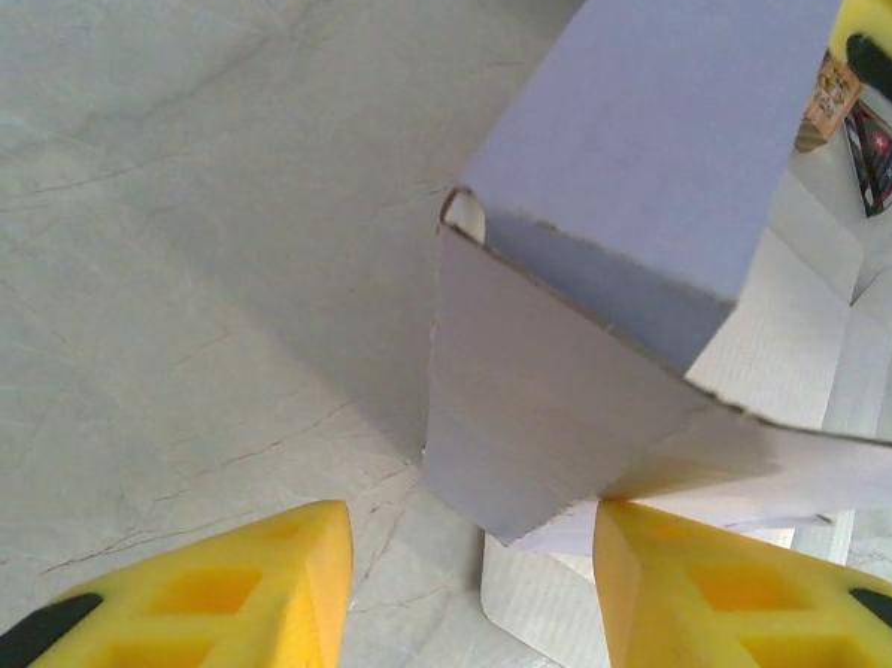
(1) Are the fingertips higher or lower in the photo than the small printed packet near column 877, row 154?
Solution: Lower
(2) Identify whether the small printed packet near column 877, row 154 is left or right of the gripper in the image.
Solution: Right
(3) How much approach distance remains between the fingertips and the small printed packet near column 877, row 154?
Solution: ~26.4 cm
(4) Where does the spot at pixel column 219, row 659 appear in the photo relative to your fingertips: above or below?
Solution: Below
